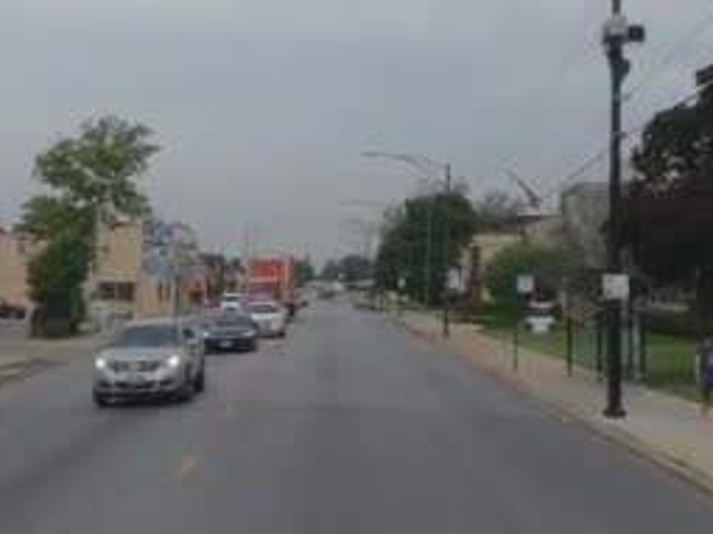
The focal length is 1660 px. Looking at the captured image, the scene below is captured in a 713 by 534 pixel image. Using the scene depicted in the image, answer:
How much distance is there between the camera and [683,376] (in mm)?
42451

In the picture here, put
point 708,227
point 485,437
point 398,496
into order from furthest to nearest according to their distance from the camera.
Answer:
point 708,227 > point 485,437 > point 398,496

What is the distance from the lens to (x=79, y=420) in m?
26.8

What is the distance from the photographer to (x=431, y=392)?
115ft

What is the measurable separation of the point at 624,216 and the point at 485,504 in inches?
925

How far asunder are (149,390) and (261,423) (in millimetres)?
4744

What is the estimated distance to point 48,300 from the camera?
6434 cm

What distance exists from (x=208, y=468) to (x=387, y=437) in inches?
203

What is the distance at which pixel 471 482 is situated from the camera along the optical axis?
18.4 metres

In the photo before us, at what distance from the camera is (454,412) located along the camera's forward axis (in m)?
29.6

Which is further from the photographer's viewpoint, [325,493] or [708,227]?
[708,227]

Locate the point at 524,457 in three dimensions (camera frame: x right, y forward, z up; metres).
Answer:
(2.17, 21.87, -2.47)

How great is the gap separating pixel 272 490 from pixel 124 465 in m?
3.06

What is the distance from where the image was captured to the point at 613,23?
93.9 feet

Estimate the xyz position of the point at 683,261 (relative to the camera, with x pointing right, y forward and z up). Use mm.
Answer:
(7308, 38000, 128)

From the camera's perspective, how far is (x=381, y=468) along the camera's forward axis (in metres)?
19.6

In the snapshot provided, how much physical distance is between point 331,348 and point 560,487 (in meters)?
38.9

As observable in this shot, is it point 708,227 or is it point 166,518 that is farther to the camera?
point 708,227

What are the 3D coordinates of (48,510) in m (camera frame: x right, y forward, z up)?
(-2.84, 15.24, -2.25)

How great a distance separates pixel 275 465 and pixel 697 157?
75.5ft

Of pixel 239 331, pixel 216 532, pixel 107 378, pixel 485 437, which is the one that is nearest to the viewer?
pixel 216 532

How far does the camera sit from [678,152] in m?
40.4

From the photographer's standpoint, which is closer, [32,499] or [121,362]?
[32,499]
